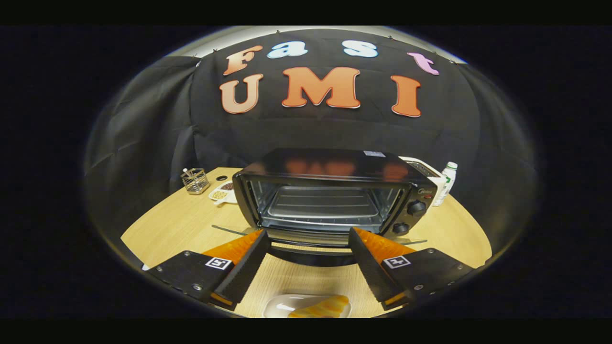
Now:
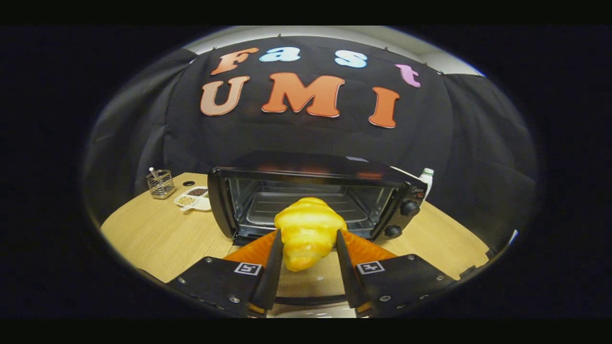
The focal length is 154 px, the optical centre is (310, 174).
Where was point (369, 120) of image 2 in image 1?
[392, 109]
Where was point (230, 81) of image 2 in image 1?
[245, 80]
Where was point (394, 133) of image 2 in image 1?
[420, 121]
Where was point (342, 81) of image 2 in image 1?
[357, 71]
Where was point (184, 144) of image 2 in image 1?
[212, 141]
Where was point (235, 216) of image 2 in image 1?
[259, 210]
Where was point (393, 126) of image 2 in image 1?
[418, 115]
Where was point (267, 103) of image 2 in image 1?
[287, 98]
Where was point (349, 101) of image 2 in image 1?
[368, 91]
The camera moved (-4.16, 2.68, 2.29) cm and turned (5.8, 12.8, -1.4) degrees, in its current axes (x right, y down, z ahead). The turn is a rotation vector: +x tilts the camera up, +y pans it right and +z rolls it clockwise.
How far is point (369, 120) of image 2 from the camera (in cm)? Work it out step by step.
Same point in image 1: (392, 109)
Lens distortion: too large to triangulate
Depth by eye: about 73.0 cm
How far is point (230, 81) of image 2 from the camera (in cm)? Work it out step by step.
Same point in image 1: (245, 80)
Lens distortion: too large to triangulate
Depth by eye: about 62.5 cm
